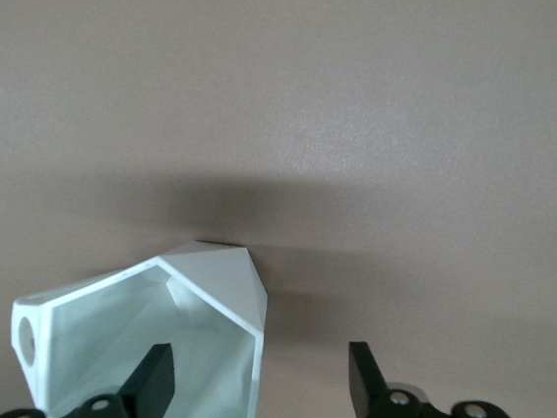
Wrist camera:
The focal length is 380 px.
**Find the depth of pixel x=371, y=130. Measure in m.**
roughly 0.206 metres

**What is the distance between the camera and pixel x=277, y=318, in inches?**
roughly 8.7 inches

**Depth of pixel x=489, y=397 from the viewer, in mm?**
roughly 216 millimetres

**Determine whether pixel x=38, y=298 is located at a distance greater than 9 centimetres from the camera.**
yep

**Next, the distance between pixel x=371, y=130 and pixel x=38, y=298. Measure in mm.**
roughly 175 millimetres

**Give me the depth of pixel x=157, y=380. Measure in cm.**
roughly 13.5 centimetres

